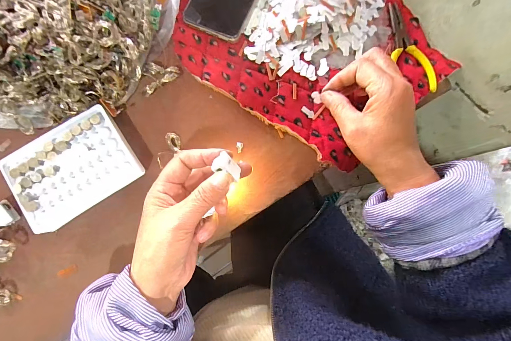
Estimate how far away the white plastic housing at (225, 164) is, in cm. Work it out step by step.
Edges: (212, 161), (240, 173)
Physical size ≈ 2.8 cm
Size in the image = √((240 - 212)² + (173 - 161)²) = 30 px
Focal length ≈ 260 px
Depth = focal length · physical size / size in the image = 260 · 2.8 / 30 = 24.3 cm
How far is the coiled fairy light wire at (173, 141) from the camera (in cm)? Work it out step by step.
Edges: (170, 132), (178, 151)
Physical size ≈ 2.6 cm
Size in the image = √((178 - 170)² + (151 - 132)²) = 21 px
Depth = focal length · physical size / size in the image = 260 · 2.6 / 21 = 32.2 cm
